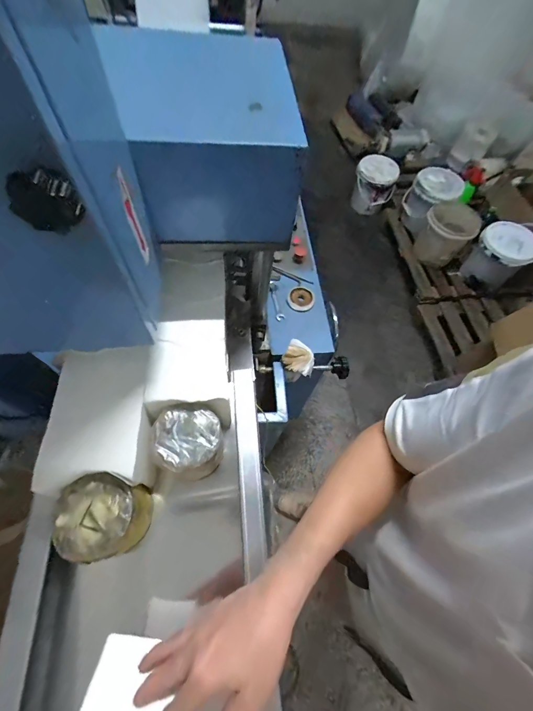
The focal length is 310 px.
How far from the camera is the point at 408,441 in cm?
34.0

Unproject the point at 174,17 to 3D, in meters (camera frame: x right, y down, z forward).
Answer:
(-0.306, -1.119, 1.014)

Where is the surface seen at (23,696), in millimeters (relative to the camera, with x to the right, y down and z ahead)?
(-266, 374, 336)

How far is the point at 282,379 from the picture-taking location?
0.734 metres

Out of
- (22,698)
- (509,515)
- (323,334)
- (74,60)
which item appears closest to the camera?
(509,515)

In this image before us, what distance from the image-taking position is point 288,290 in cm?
84.4

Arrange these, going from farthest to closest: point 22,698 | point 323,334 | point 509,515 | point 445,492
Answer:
point 323,334, point 22,698, point 445,492, point 509,515

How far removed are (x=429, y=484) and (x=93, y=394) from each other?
16.43 inches

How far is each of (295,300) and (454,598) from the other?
0.681 metres

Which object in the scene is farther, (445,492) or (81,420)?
(81,420)

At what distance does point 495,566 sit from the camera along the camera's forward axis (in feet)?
0.744

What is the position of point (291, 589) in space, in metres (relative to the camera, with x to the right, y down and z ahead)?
(0.024, 0.217, 0.284)

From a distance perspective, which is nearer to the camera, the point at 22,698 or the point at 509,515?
the point at 509,515

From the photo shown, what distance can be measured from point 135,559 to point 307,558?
0.346 meters

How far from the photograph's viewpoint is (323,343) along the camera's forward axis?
81.0 cm

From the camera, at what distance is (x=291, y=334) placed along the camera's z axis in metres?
0.802

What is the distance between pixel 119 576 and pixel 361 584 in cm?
36.7

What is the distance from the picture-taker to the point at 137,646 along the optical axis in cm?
33.4

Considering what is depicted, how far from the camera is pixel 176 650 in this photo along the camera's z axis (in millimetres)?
296

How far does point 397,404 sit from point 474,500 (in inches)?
5.13

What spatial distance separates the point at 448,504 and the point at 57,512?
0.423 meters

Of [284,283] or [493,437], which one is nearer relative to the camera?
[493,437]

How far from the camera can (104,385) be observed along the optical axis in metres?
0.420
